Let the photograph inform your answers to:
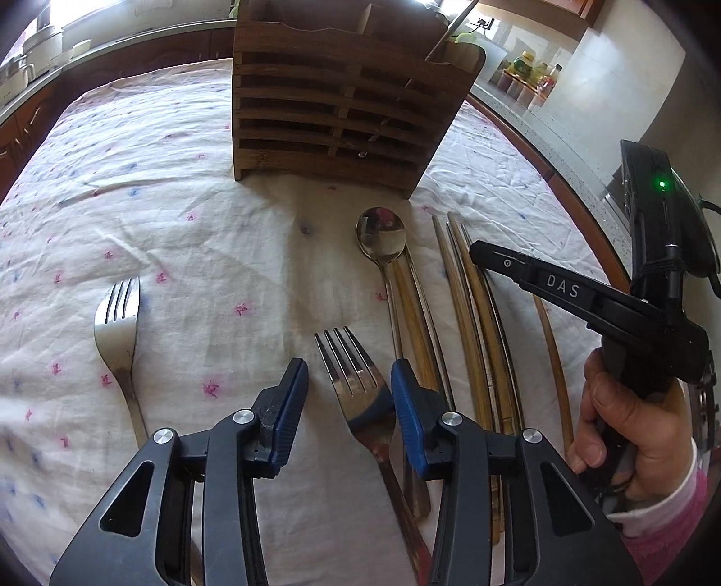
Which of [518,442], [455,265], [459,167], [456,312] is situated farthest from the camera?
[459,167]

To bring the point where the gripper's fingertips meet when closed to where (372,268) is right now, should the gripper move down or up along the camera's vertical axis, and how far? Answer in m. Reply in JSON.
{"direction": "up", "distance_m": 0.051}

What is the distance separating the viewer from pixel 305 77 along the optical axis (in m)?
0.123

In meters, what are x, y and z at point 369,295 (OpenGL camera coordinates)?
(0.013, 0.000, -0.157)

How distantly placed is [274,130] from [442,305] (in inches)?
6.15

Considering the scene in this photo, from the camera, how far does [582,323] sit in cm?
20.5

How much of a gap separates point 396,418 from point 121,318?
0.461 feet

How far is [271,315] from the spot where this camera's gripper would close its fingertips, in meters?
0.045

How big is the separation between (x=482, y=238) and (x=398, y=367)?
16.2 cm

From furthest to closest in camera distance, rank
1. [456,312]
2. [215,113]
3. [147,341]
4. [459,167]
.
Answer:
[459,167] > [215,113] > [456,312] > [147,341]

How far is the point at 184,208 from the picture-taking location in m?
0.155

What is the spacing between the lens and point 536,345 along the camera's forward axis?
6.78 inches

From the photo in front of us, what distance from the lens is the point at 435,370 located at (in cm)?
14.3

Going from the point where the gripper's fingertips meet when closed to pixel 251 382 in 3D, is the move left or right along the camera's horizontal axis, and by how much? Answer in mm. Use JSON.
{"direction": "left", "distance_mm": 43}

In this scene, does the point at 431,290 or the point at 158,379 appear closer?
the point at 158,379

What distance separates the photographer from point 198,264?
0.455 feet

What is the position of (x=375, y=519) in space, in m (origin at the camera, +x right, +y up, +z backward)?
(0.013, -0.102, -0.097)

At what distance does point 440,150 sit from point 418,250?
7.26 inches

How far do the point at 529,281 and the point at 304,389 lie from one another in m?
0.150

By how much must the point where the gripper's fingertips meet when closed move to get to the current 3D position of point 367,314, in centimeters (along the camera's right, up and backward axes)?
(1.2, 2.5, -2.0)

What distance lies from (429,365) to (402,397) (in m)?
0.052

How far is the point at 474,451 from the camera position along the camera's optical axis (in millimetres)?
61

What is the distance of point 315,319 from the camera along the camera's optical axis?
141mm

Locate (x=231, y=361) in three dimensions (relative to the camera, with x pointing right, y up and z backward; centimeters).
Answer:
(-5.4, -3.0, -11.9)

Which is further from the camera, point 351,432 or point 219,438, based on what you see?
point 351,432

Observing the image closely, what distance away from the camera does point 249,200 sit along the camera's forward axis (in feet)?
0.560
